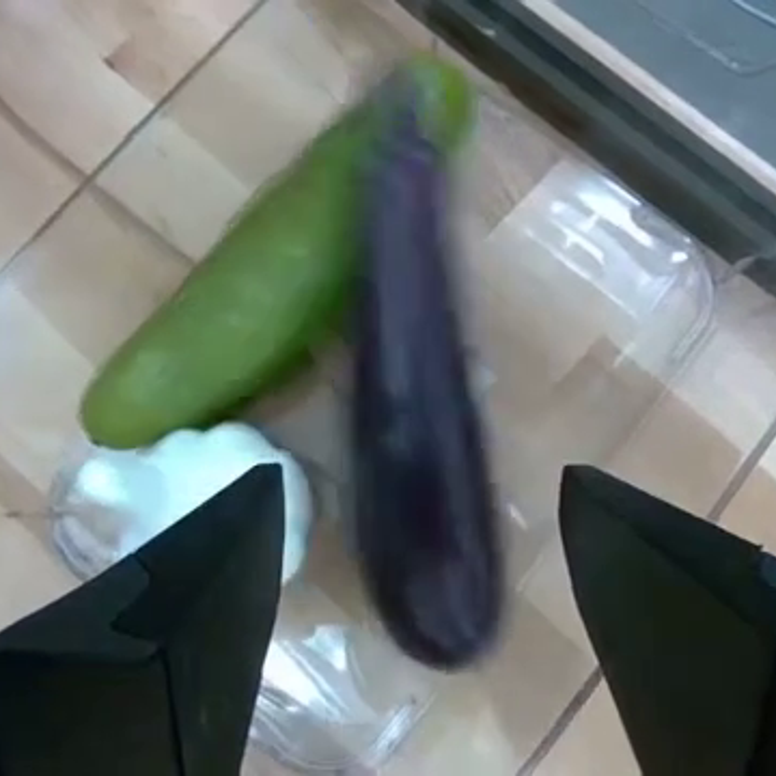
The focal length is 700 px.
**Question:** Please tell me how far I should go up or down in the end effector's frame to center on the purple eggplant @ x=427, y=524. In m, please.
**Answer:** down 0.048 m

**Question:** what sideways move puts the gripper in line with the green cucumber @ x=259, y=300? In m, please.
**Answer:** left 0.045 m

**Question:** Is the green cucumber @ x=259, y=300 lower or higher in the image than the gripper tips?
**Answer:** higher

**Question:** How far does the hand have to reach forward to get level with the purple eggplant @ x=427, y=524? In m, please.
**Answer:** 0.072 m

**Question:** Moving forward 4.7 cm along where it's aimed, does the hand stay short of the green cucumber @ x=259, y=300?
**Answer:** yes

